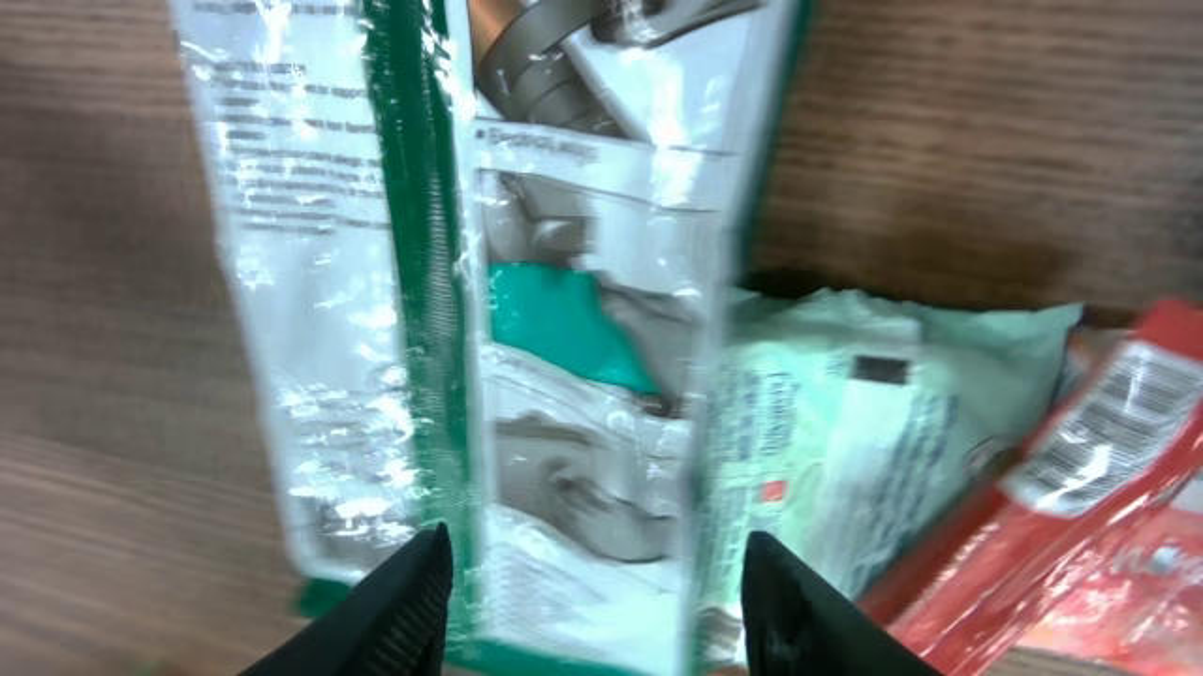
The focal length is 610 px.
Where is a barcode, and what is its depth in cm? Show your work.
Pixel: (1121, 425)
Opposite edges: (1043, 510), (1182, 357)
Size in pixels = sqrt((1182 - 1043)^2 + (510 - 357)^2) = 207 px
Physical size: about 3.2 cm
Depth = focal length * physical size / size in pixels = 610 * 3.2 / 207 = 9.4 cm
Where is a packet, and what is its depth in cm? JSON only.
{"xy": [1025, 541], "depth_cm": 11.0}
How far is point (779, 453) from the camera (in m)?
0.130
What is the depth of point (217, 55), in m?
0.140
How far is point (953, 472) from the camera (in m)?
0.118
